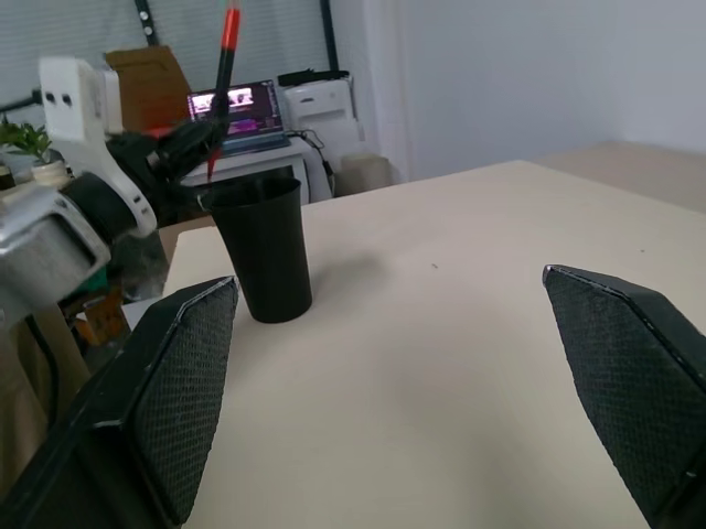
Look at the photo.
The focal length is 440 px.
A ruler laid along the black cup would read about 5.2 inches.
The width across the black cup works out to 2.5 inches.
Relative to the camera, the black cup sits at a depth of 14.2 inches.
